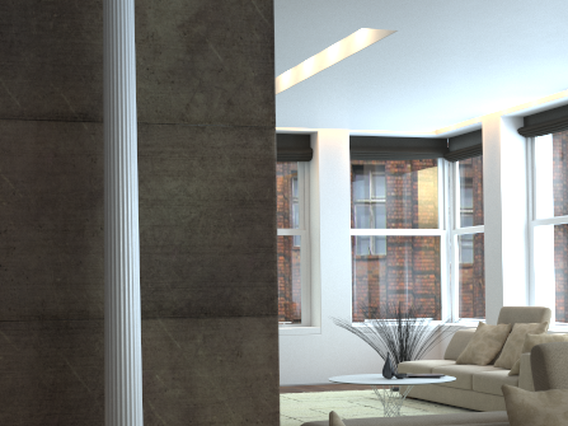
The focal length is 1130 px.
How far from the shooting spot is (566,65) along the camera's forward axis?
9.70 m

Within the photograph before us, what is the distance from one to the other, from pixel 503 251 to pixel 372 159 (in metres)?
2.27

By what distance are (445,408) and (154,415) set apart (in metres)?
5.10

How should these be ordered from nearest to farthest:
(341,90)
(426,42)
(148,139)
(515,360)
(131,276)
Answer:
(131,276) → (148,139) → (426,42) → (515,360) → (341,90)

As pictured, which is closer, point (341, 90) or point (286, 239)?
point (341, 90)

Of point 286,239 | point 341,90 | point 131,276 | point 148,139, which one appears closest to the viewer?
point 131,276

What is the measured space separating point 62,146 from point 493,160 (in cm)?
775

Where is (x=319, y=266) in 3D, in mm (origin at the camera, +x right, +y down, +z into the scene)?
(419, 635, 13361)

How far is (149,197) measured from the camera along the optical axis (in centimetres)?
581

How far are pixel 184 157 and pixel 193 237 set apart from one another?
0.42m

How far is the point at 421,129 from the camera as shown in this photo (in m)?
13.4

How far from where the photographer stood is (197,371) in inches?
230

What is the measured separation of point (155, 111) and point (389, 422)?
8.76ft

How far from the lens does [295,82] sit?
33.9ft

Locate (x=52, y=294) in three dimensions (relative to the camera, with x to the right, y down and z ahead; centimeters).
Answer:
(-116, 41, 561)

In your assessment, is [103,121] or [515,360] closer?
[103,121]

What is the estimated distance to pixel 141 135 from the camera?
5819 millimetres

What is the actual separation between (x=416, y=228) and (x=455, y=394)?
418cm

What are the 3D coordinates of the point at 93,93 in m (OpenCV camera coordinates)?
(-0.97, -0.61, 5.75)

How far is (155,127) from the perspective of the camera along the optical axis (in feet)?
19.2

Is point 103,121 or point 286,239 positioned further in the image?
point 286,239

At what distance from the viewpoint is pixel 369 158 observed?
1389 cm

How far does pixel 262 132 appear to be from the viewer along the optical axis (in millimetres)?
6035
